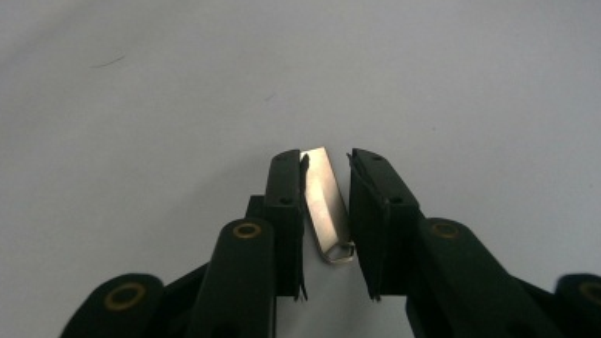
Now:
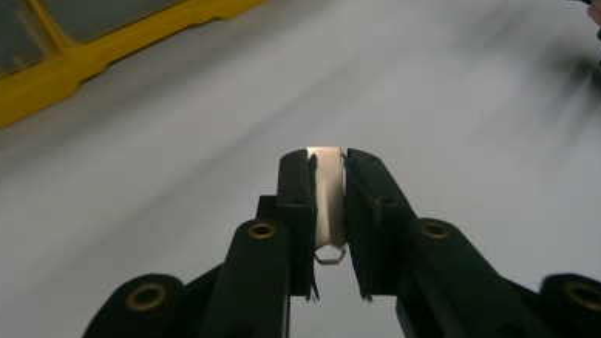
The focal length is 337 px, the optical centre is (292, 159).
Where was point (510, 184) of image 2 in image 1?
[539, 94]
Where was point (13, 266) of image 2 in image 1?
out of view
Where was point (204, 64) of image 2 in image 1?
out of view
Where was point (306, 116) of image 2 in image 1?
[139, 5]
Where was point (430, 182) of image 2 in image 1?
[384, 109]
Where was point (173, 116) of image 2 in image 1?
out of view
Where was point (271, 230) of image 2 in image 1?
on the gripper
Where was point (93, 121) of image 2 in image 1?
out of view
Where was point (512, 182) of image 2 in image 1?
[542, 91]
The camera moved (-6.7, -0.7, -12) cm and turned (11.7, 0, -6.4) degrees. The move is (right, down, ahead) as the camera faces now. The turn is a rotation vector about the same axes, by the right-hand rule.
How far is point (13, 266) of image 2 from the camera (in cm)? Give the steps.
Same point in image 1: out of view, so can't triangulate
Depth by eye ≈ 18.6 cm
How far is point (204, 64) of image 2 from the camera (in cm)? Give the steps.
Same point in image 1: out of view, so can't triangulate
Depth by eye ≈ 27.9 cm
